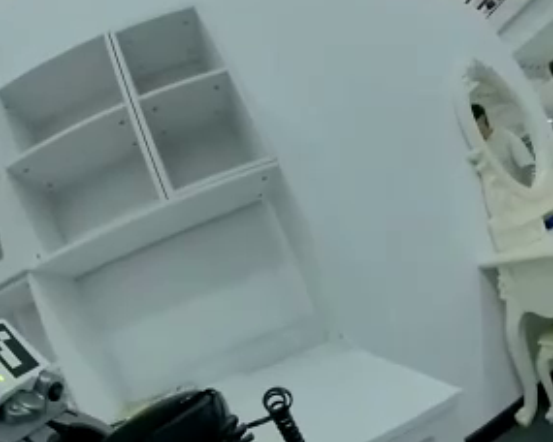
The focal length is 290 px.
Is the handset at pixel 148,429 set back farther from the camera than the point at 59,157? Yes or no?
No

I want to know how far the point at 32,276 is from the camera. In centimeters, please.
50.9 centimeters

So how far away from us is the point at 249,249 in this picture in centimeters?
80.6 centimeters

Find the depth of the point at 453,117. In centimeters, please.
107.5 centimeters

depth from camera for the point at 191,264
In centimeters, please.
76.8 centimeters

